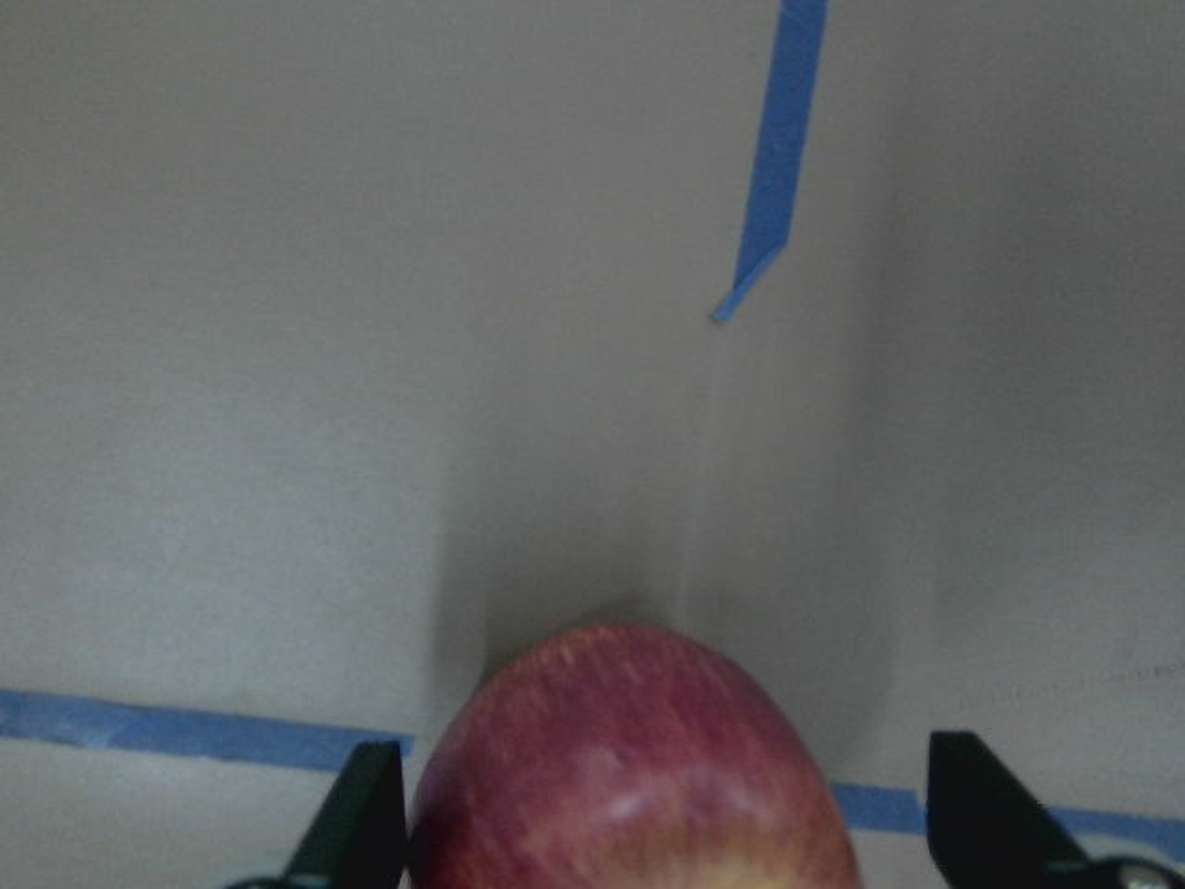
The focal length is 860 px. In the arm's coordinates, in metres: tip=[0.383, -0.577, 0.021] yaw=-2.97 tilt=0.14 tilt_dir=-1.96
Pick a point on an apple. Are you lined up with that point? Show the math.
Apple: at (619, 760)
Where the gripper would land: (659, 754)
Error right in the image ≈ -0.010 m
Error up in the image ≈ 0.009 m
Image right, in the arm's axes = (cos(yaw), sin(yaw)) = (cos(-2.97), sin(-2.97)) = (-0.985, -0.171)
Image up, in the arm's axes = (-sin(yaw), cos(yaw)) = (0.171, -0.985)
Move = error right × image right + error up × image up = -0.010 × (-0.985, -0.171) + 0.009 × (0.171, -0.985) = (0.011, -0.007) m
Goal = tip + move = (0.383, -0.577) + (0.011, -0.007) = (0.394, -0.584) m
Distance to move = √(0.011² + (-0.007)²) = 0.013 m
Lined up (within 0.02 m)? 0.013 < 0.02, so yes
